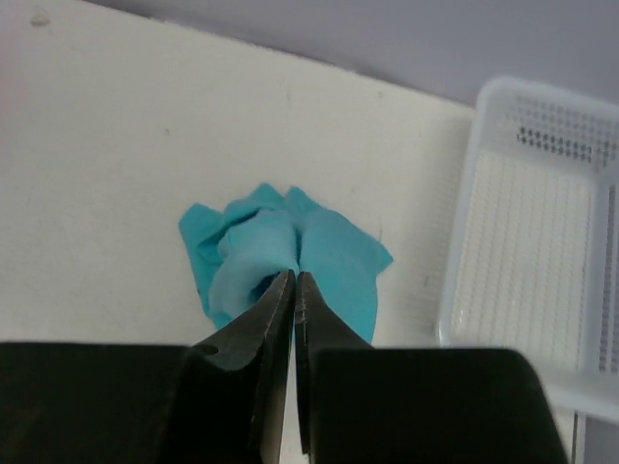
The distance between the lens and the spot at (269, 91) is 56.0 centimeters.
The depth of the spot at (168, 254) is 48.6 centimeters.
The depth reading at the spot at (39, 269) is 47.3 centimeters.
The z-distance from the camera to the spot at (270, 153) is 53.3 centimeters.
